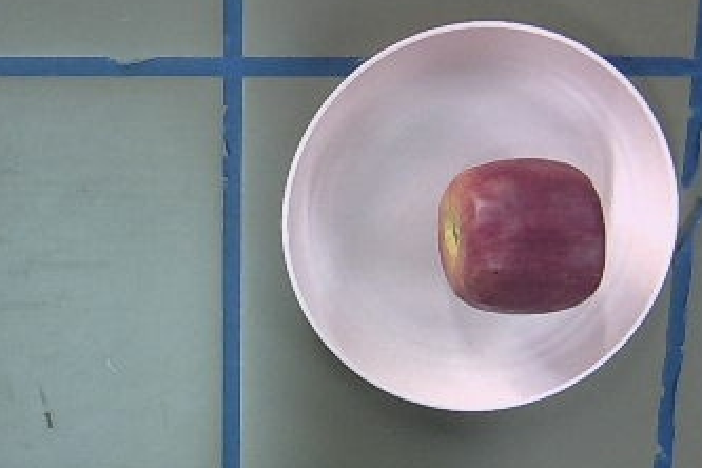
Query: Which side of the apple do I nudge, right or left, so it ends up farther from the middle of the image?
Result: left
Query: After spinning the image half a turn, is the apple on the right-hand side?
Result: no
